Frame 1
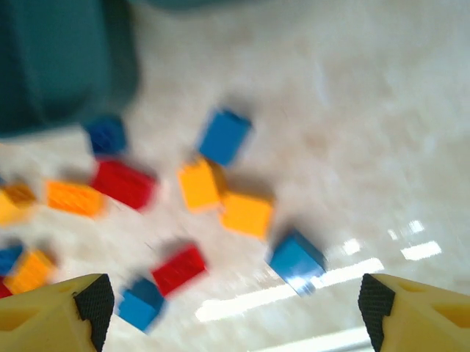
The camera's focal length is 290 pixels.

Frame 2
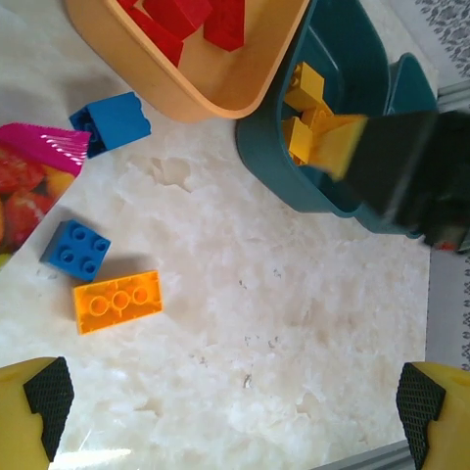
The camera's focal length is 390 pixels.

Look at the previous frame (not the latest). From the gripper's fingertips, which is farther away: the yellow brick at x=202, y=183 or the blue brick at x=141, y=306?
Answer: the blue brick
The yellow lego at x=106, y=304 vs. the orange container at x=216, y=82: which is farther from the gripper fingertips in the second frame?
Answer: the orange container
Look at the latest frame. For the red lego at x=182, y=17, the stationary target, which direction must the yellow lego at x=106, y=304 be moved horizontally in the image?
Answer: right
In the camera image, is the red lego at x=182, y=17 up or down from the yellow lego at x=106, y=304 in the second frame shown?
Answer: up
